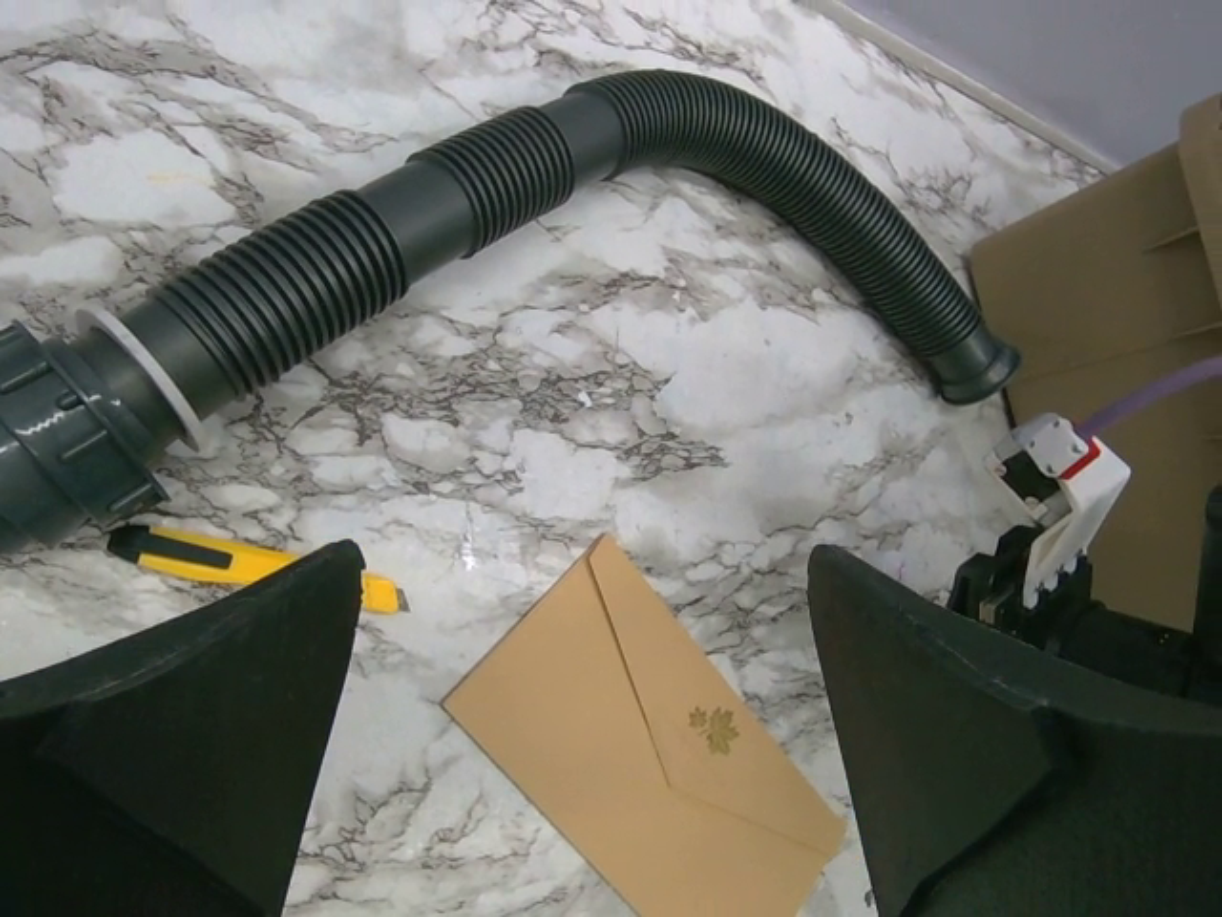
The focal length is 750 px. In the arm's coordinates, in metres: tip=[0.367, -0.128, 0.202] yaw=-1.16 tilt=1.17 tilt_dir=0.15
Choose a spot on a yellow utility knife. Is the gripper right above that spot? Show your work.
Yellow utility knife: at (188, 554)
Spot straight below the gripper: (369, 600)
Error right in the image ≈ -0.067 m
Error up in the image ≈ 0.014 m
Image right, in the arm's axes = (cos(yaw), sin(yaw)) = (cos(-1.16), sin(-1.16)) = (0.399, -0.917)
Image up, in the arm's axes = (-sin(yaw), cos(yaw)) = (0.917, 0.399)
Move = error right · image right + error up · image up = -0.067 · (0.399, -0.917) + 0.014 · (0.917, 0.399) = (-0.014, 0.067) m
Goal = tip + move = (0.367, -0.128) + (-0.014, 0.067) = (0.353, -0.061) m
Distance to move = √((-0.014)² + 0.067²) = 0.068 m
Lined up (within 0.02 m)? 0.068 ≥ 0.02, so no
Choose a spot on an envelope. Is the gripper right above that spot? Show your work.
Envelope: at (596, 705)
Spot straight below the gripper: (369, 600)
Error right in the image ≈ 0.106 m
Error up in the image ≈ -0.046 m
Image right, in the arm's axes = (cos(yaw), sin(yaw)) = (cos(-1.16), sin(-1.16)) = (0.399, -0.917)
Image up, in the arm's axes = (-sin(yaw), cos(yaw)) = (0.917, 0.399)
Move = error right · image right + error up · image up = 0.106 · (0.399, -0.917) + (-0.046) · (0.917, 0.399) = (0.000, -0.116) m
Goal = tip + move = (0.367, -0.128) + (0.000, -0.116) = (0.367, -0.244) m
Distance to move = √(0.000² + (-0.116)²) = 0.116 m
Lined up (within 0.02 m)? 0.116 ≥ 0.02, so no
